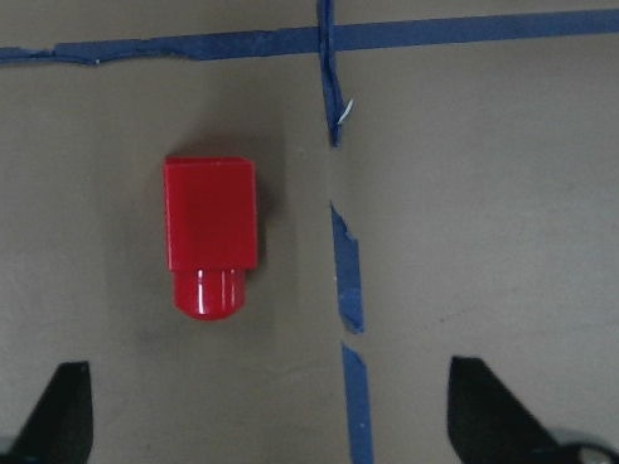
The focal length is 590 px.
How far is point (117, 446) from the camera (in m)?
0.236
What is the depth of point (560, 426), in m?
0.259
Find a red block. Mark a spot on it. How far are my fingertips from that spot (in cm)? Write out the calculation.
Where the fingertips would meet: pixel (266, 372), depth: about 16.0 cm
Red block: pixel (211, 193), depth: about 20.0 cm
Forward = object depth - fingertip depth = 20.0 - 16.0 = 4.0 cm
Right of the fingertips: about -1.6 cm
Down from the fingertips: about -4.7 cm
Total distance = sqrt(forward^2 + right^2 + down^2) = sqrt(4.0^2 + (-1.6)^2 + (-4.7)^2) = 6.4 cm
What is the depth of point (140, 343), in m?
0.234
